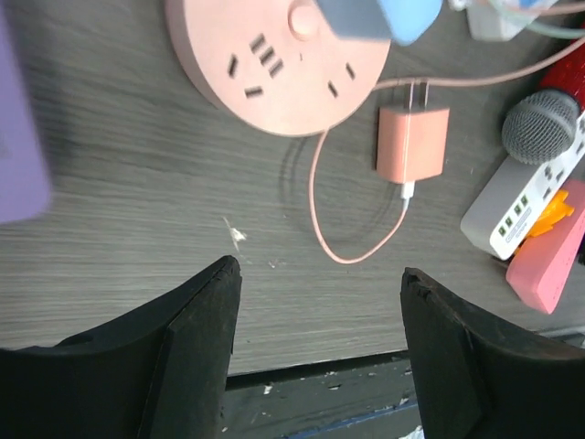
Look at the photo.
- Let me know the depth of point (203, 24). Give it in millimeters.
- roughly 152 millimeters
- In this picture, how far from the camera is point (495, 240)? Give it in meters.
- roughly 0.308 meters
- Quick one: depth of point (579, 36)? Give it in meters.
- roughly 0.281 meters
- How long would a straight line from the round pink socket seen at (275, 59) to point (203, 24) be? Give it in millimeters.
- roughly 32 millimeters
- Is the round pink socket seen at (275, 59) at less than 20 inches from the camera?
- yes
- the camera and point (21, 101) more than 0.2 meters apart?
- no
